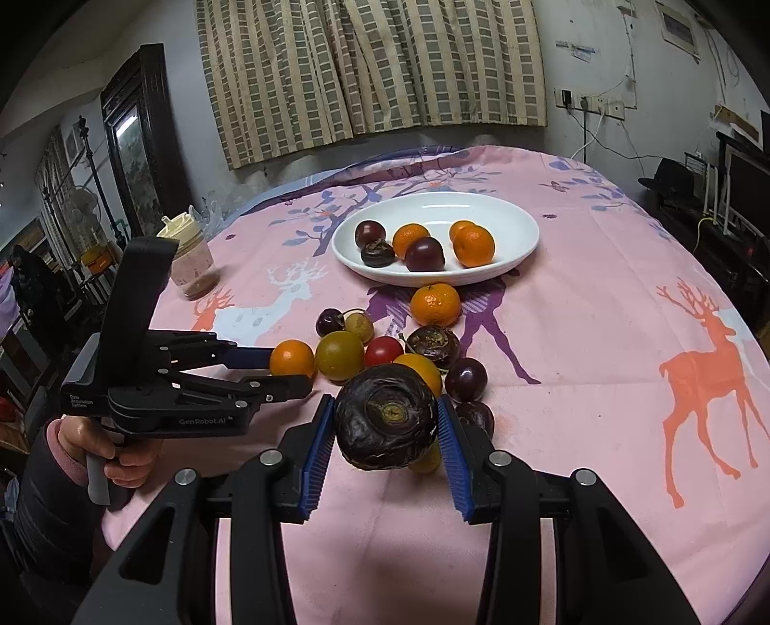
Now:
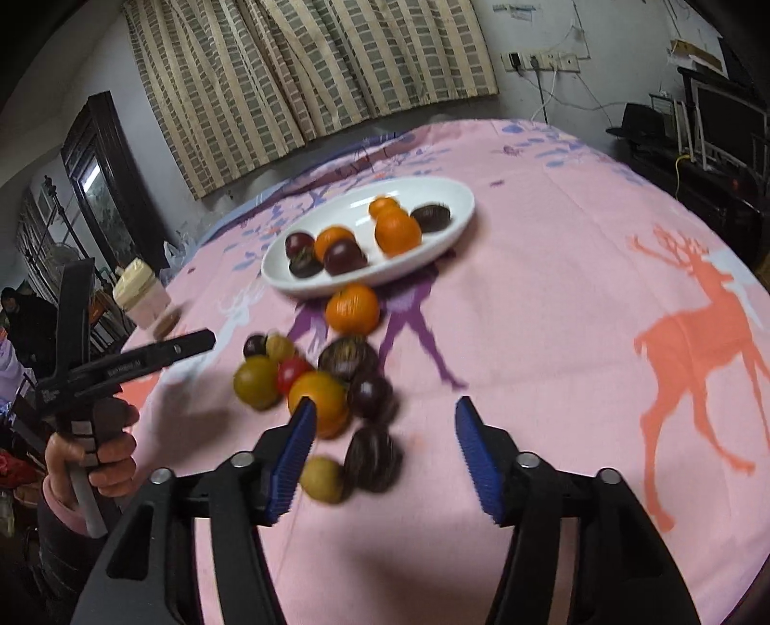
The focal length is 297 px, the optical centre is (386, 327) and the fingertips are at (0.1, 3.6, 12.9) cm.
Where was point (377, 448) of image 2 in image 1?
[483, 423]
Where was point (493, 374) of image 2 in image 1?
[558, 376]
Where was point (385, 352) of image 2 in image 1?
[466, 345]
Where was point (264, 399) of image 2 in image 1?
[348, 372]
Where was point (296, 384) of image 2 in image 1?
[395, 361]
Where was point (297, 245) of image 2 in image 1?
[370, 233]
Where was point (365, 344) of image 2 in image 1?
[454, 336]
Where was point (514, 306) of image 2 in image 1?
[570, 325]
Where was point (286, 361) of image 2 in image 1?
[371, 339]
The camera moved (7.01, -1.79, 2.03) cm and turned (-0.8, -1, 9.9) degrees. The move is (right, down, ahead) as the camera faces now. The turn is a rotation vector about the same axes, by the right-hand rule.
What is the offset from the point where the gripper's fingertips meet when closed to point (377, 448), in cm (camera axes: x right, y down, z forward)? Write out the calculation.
In image 1: (483, 423)
Lens distortion: too large to triangulate
Depth by eye ≈ 13.5 cm
Right of the camera ≈ -0.5 cm
Down from the camera ≈ 5.9 cm
From the fingertips = (right, down, depth) − fingertips = (-0.5, 5.9, 13.5) − (0.1, 3.6, 12.9) = (-0.6, 2.3, 0.6) cm
If I closed now, would that point be between the fingertips? no
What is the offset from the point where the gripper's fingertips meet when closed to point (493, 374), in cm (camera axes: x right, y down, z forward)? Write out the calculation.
In image 1: (558, 376)
Lens distortion: too large to triangulate
Depth by eye ≈ 17.0 cm
Right of the camera ≈ 6.4 cm
Down from the camera ≈ 2.8 cm
From the fingertips = (right, down, depth) − fingertips = (6.4, 2.8, 17.0) − (0.1, 3.6, 12.9) = (6.3, -0.8, 4.1) cm
If I closed now, would that point be between the fingertips? no
